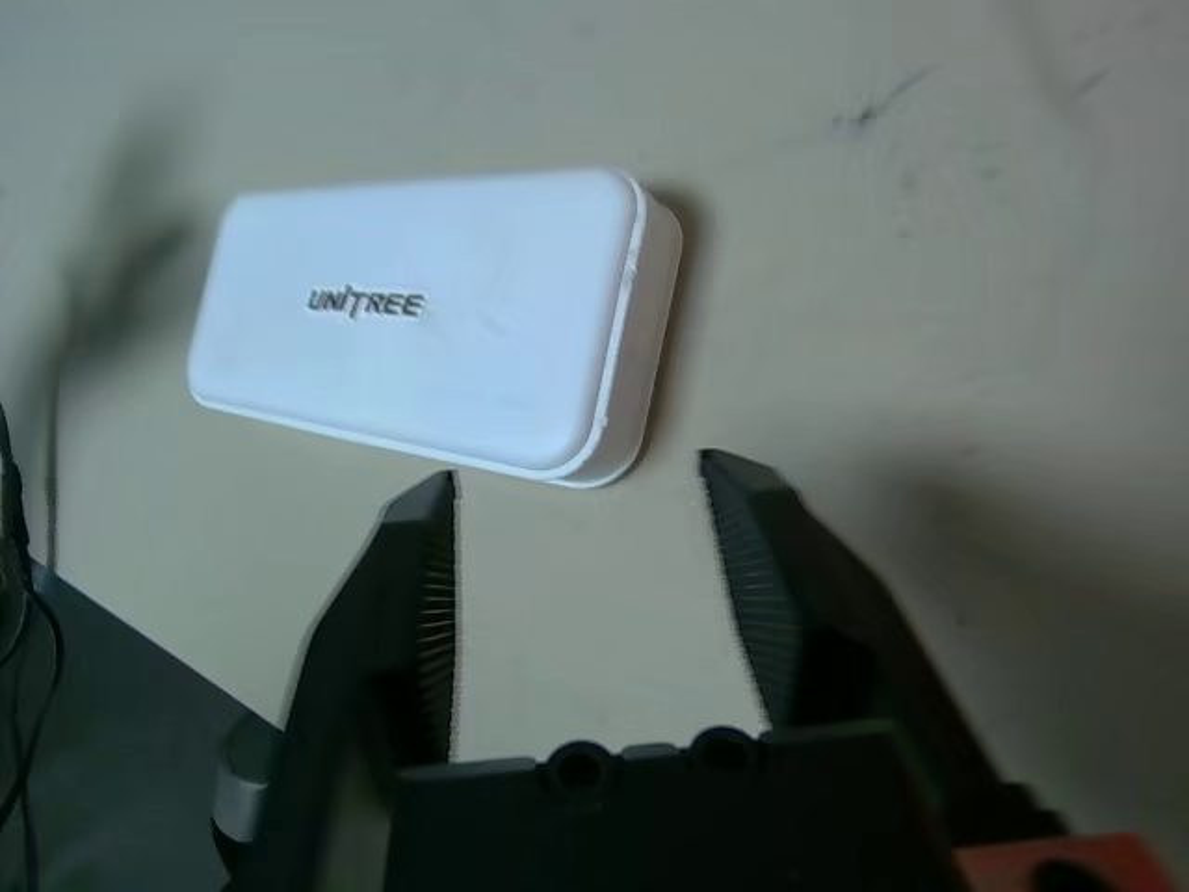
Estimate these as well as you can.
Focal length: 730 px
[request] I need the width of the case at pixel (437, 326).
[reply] ~98 millimetres
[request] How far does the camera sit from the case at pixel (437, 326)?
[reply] ~249 millimetres
